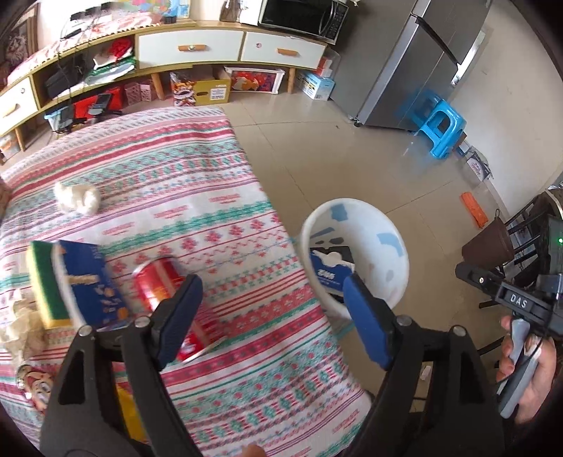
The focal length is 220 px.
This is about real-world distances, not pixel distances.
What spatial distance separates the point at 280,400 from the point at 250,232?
18.6 cm

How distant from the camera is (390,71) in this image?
2.568 feet

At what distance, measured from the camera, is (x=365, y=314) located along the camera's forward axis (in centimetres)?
8.1

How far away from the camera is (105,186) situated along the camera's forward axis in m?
0.222

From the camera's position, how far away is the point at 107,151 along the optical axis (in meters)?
0.249

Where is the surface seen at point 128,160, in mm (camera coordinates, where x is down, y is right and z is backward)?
(-86, -205, -250)

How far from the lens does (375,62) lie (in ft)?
2.697

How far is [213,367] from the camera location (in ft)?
0.520

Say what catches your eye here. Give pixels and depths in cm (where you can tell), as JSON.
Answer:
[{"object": "low cabinet", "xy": [190, 46], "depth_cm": 64.2}, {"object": "green-yellow sponge", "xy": [44, 281]}, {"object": "patterned tablecloth", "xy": [211, 176], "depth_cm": 27.4}, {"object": "blue tissue box", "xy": [329, 272], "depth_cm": 33.9}, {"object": "grey fridge", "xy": [422, 60]}, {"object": "red can", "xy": [160, 281], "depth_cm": 14.6}]

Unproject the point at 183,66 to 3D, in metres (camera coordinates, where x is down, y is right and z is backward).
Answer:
(-0.685, -0.392, -0.721)

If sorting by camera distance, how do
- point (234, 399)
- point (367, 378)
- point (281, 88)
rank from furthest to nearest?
point (281, 88), point (367, 378), point (234, 399)

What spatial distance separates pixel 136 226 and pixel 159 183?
6.4 centimetres

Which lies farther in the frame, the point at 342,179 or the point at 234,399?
the point at 342,179

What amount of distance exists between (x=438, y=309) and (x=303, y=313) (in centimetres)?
80.1

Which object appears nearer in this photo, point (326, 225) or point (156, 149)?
point (156, 149)

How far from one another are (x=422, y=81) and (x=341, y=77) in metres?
0.544

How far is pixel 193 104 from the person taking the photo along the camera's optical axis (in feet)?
2.783

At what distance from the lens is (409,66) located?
0.754 m
